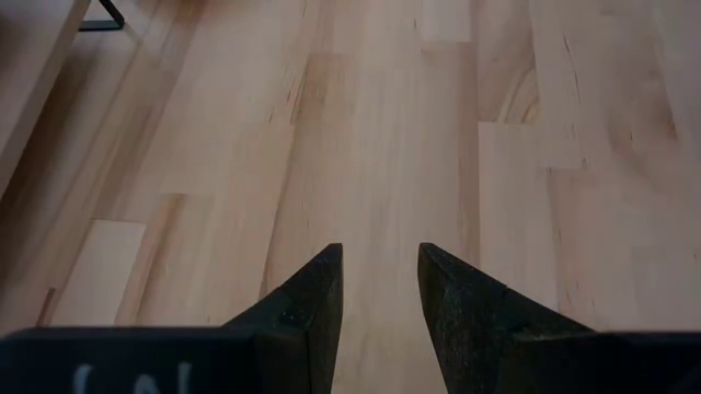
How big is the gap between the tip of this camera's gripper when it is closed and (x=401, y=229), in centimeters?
13.9

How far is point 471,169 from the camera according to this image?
0.262 m

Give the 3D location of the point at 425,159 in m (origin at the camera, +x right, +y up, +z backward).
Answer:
(0.054, 0.031, -0.266)

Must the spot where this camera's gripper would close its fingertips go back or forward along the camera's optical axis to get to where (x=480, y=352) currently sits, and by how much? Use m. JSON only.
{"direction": "back", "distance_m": 0.041}

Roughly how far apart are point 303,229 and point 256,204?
4.1cm

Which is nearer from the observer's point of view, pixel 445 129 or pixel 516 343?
pixel 516 343

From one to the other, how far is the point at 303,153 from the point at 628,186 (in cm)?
23.8

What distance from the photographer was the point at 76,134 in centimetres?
28.8

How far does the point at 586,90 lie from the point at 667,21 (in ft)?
0.369

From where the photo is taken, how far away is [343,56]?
30.8 centimetres

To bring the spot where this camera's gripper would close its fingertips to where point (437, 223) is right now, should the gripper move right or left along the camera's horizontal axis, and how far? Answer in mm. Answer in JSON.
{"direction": "right", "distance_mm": 49}

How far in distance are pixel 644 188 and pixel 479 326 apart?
262mm

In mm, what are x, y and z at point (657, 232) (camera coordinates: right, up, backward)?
(207, -22, -238)

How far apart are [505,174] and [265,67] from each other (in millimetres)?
217

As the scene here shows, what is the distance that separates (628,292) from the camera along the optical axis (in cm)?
22.4

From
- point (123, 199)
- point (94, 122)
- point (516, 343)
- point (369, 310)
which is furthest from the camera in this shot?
point (94, 122)

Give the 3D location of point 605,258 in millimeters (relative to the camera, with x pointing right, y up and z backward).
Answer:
(167, -39, -233)

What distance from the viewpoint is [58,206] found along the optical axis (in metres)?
0.264

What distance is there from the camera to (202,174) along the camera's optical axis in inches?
10.60

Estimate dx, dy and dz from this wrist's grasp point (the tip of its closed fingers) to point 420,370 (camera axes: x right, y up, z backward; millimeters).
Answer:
(30, -83, -103)

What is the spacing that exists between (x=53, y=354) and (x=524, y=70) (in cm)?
33.6

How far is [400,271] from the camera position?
0.773ft

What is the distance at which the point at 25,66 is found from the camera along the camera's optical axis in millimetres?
257

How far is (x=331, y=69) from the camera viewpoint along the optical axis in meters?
0.303

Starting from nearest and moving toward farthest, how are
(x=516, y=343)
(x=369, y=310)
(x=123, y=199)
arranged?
1. (x=516, y=343)
2. (x=369, y=310)
3. (x=123, y=199)

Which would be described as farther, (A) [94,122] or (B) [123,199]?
(A) [94,122]

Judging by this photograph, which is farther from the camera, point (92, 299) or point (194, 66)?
point (194, 66)
